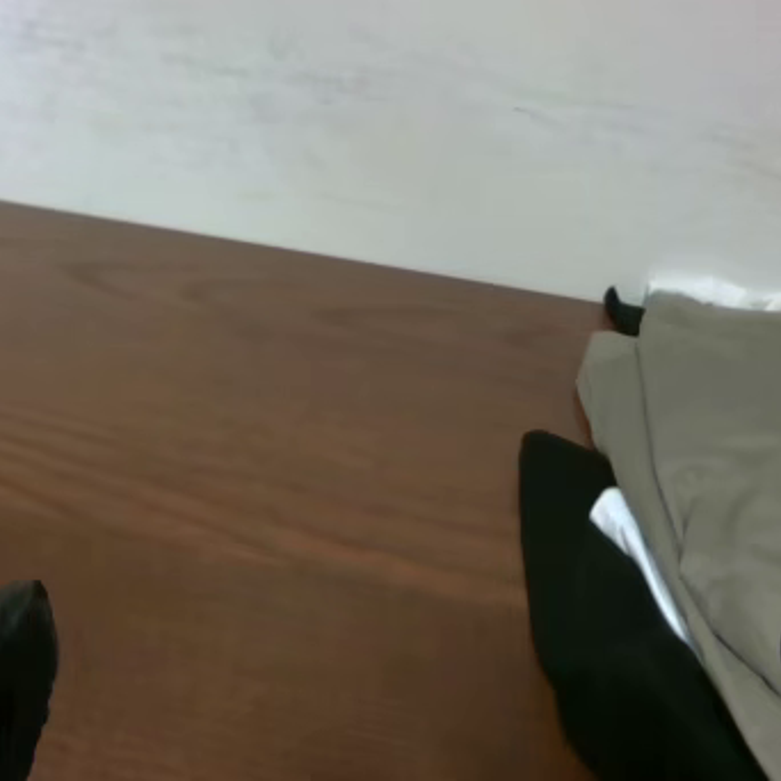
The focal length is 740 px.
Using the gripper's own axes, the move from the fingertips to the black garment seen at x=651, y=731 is 87 mm to the right, 163 mm down and 119 mm forward.
